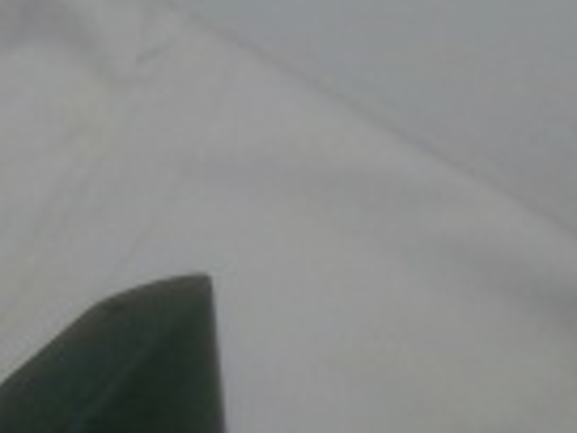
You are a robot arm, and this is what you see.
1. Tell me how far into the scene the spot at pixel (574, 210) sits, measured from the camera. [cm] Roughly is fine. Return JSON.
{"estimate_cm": 20}
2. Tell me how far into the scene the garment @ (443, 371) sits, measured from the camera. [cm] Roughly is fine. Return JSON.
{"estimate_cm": 18}
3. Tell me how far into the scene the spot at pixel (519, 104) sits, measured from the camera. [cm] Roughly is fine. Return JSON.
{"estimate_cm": 23}
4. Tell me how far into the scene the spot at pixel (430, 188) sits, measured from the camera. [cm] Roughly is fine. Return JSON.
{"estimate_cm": 22}
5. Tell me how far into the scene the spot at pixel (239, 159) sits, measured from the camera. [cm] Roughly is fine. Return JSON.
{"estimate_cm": 24}
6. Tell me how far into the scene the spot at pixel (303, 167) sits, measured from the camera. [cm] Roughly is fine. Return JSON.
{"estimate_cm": 23}
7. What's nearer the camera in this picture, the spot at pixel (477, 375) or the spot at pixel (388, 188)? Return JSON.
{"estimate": "spot at pixel (477, 375)"}
